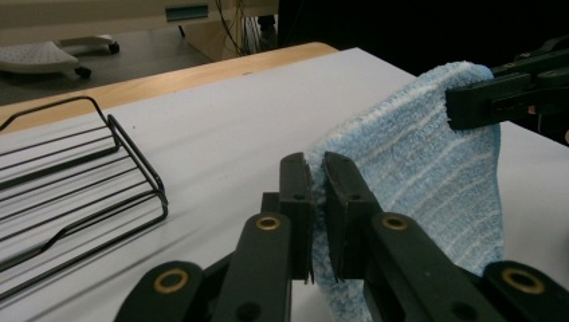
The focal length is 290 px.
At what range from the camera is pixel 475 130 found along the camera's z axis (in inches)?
6.47

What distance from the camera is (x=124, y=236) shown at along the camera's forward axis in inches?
8.82

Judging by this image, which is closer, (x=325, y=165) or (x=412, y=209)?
(x=325, y=165)

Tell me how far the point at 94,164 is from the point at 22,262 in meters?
0.10

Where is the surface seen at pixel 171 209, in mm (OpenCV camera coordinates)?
(-97, 43, 250)

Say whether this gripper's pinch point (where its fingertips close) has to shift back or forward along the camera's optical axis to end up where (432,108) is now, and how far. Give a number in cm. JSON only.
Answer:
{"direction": "forward", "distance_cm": 4.3}

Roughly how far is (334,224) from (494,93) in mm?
128

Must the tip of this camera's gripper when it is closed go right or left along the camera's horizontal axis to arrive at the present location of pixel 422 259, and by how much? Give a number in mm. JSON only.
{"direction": "right", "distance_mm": 16}

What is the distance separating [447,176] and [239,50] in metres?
1.65

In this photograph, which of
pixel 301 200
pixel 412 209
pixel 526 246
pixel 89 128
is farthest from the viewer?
pixel 89 128

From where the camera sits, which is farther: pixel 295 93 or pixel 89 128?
pixel 295 93

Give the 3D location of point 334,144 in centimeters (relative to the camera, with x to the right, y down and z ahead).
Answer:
(1.9, -0.6, 10.9)

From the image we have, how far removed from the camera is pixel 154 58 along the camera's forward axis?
5.821 ft

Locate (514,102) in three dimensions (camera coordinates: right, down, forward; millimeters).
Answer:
(120, -30, 150)

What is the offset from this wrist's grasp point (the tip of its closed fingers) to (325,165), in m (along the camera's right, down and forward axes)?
(0.003, -0.005, -0.015)

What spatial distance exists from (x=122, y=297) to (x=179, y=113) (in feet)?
0.73

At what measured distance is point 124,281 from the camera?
7.90 inches

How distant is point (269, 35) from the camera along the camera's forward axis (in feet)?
6.93

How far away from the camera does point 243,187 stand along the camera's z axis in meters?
0.28

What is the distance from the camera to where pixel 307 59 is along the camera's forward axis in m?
0.54

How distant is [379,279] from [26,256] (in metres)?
0.25

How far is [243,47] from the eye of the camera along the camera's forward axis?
167.4 cm

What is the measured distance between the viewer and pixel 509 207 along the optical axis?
30.6 centimetres

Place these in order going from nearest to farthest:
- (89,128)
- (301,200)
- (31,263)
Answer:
(301,200), (31,263), (89,128)

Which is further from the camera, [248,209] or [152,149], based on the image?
[152,149]

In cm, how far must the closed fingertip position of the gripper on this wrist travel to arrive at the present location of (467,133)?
10.9

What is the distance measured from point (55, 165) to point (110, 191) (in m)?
0.06
